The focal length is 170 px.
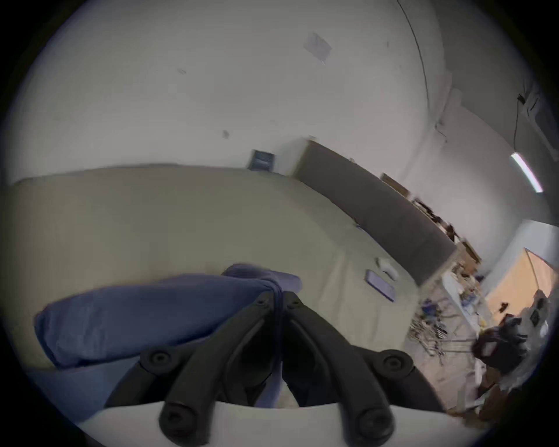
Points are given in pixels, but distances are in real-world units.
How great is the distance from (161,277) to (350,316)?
475mm

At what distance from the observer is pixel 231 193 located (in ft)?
2.17

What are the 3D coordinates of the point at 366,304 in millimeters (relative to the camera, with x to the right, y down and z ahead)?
(278, 257, 444)

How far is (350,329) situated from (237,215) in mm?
497

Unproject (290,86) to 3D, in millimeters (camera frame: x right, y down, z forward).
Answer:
(64, -841, 777)

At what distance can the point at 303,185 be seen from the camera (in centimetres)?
107.0

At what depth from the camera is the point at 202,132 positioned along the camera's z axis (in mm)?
708

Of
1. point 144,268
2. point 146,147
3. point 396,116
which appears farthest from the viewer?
point 396,116

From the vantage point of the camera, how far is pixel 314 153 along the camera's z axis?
1.05 m

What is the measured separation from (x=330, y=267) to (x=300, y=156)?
887mm

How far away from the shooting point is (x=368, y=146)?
1.66 metres

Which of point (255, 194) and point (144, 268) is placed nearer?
point (144, 268)

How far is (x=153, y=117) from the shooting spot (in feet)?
1.64

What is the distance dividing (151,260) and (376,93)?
83.38 inches

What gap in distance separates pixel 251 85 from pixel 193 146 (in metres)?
0.45

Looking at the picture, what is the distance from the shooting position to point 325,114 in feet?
3.48

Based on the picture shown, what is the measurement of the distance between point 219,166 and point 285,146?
18.71 inches

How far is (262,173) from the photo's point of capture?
1013mm

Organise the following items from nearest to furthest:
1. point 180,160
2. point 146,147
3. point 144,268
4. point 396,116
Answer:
point 144,268
point 146,147
point 180,160
point 396,116

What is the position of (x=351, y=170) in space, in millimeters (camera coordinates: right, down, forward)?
(414, -308, 867)

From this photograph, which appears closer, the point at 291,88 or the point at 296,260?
the point at 296,260

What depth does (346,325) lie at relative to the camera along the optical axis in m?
0.36

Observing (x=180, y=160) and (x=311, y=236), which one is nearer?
(x=311, y=236)
